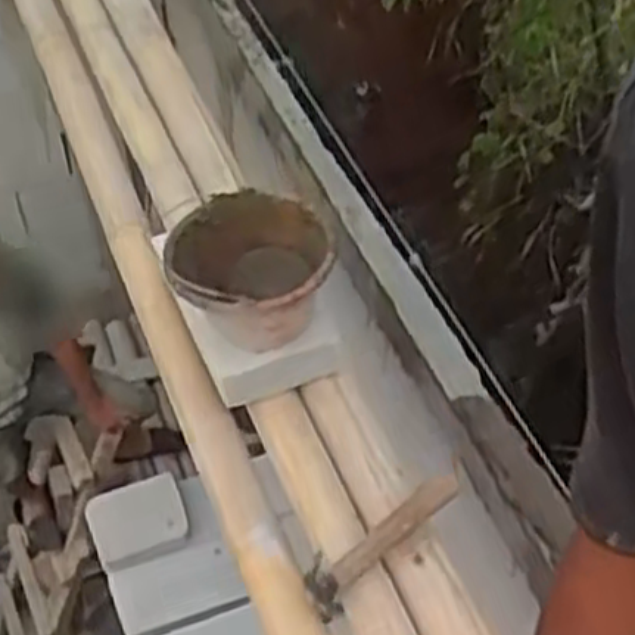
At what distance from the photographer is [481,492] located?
188.5 cm

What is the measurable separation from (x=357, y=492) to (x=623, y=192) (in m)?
1.393

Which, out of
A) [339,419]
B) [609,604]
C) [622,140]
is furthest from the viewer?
[339,419]

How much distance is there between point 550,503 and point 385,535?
387 mm

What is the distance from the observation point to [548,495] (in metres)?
1.789

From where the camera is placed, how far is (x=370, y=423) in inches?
67.91

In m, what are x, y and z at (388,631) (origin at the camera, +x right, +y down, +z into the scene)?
(0.097, 0.436, 1.512)

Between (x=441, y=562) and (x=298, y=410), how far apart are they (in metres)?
0.317

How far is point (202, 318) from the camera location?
1527mm

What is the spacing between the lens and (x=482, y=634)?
1607 mm

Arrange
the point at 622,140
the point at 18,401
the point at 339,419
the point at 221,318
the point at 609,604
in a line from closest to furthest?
1. the point at 622,140
2. the point at 609,604
3. the point at 221,318
4. the point at 339,419
5. the point at 18,401

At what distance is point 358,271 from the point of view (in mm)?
1918

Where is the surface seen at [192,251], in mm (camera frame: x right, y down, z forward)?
(-188, -99, 1578)

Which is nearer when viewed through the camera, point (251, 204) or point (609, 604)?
point (609, 604)

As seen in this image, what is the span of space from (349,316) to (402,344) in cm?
39.5

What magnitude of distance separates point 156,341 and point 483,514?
0.736 metres

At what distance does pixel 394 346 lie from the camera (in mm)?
2050

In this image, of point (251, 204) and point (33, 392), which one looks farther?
point (33, 392)

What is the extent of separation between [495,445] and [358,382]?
40.0 centimetres

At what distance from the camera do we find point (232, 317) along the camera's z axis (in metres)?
1.526

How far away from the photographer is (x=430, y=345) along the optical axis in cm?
205.9

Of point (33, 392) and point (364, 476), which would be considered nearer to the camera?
point (364, 476)

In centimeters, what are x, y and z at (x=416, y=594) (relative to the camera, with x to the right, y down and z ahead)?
(13.9, 39.2, 153.9)
